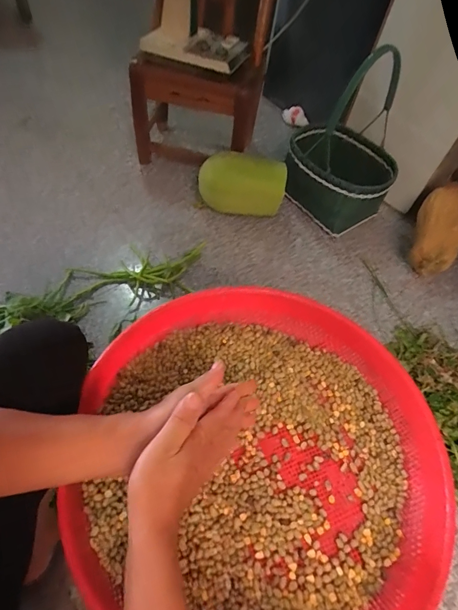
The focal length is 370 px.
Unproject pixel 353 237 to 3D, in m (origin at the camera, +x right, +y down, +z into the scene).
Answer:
(0.375, -0.202, 1.115)

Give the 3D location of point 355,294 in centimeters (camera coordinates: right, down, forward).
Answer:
(34.3, -2.7, 100.6)

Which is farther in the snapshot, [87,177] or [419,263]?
[87,177]

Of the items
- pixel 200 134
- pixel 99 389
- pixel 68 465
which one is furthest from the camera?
pixel 200 134

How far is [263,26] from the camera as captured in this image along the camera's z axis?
3.324 ft

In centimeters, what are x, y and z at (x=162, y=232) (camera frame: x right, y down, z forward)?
(-18.8, -20.6, 104.3)

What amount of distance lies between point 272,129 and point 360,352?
3.423 feet

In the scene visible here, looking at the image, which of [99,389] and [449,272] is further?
[449,272]

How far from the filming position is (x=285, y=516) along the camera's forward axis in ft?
1.498

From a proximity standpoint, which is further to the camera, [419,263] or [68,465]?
[419,263]

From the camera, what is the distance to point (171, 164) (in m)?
1.174

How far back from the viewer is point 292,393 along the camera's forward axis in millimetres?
549

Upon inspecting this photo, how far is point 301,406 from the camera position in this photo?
540 mm

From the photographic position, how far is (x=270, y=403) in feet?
1.753

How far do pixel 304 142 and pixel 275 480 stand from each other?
0.943 m

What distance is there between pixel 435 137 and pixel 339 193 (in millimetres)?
276

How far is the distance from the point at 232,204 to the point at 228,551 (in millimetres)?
863

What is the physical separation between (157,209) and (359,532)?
95.1 cm

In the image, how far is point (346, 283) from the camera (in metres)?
1.026

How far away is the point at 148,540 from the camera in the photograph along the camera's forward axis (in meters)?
0.306

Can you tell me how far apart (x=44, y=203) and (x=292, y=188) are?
30.31 inches

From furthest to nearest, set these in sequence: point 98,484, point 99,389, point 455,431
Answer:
point 455,431
point 99,389
point 98,484

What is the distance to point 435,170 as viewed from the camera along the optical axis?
1.047 meters
